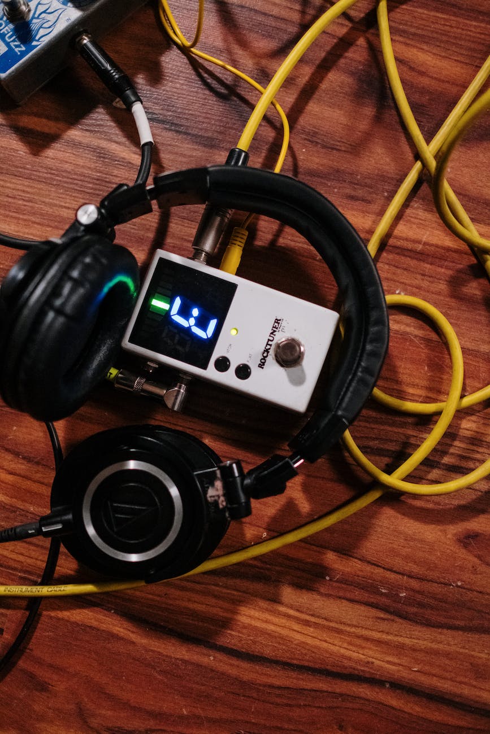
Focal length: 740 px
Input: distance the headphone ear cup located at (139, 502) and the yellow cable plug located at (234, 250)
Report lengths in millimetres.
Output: It's about 162 millimetres.
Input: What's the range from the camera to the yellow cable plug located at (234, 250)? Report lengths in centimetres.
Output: Somewhere near 45.8 centimetres.
